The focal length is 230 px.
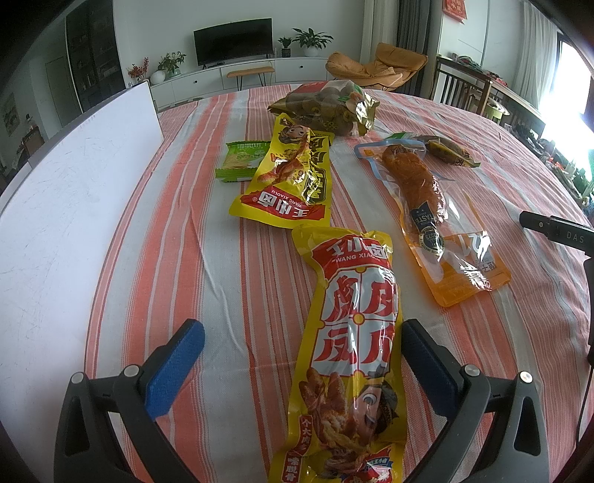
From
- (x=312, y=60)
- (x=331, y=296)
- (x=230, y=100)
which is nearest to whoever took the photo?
(x=331, y=296)

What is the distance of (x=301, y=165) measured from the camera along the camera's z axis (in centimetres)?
17.1

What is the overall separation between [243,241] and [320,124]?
0.18 m

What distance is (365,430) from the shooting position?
6.3 cm

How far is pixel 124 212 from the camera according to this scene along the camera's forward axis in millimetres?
170

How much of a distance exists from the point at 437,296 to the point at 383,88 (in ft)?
6.16

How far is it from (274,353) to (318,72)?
2834 mm

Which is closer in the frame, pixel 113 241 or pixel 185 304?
pixel 185 304

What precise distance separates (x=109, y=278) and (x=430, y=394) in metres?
0.21

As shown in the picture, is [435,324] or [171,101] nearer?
[435,324]

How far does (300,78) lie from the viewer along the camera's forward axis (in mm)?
2013

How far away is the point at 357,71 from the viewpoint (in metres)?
1.40

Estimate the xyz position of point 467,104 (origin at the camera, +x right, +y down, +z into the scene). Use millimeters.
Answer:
(1500, -1355, 1304)

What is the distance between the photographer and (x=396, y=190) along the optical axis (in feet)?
0.57

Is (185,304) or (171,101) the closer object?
(185,304)

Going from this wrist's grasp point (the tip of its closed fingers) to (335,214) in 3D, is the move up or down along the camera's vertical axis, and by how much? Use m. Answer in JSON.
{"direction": "up", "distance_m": 0.064}

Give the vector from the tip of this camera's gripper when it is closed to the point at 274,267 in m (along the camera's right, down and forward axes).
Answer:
(-0.015, -0.028, 0.006)

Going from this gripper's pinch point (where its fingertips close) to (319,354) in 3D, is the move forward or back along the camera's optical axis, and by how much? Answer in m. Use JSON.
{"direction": "back", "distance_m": 0.042}

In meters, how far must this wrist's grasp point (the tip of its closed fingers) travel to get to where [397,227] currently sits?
0.09

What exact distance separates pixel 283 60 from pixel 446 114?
93.56 inches

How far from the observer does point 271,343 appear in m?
0.11

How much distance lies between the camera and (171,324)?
113 mm

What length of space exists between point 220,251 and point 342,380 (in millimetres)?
107

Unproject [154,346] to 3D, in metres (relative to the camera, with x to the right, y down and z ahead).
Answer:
(-0.083, 0.052, 0.104)

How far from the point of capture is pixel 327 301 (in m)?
0.10

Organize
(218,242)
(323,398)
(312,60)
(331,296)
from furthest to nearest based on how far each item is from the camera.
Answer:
(312,60) > (218,242) > (331,296) > (323,398)

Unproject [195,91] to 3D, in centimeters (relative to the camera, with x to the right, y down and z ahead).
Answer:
(-118.7, -184.5, 188.7)
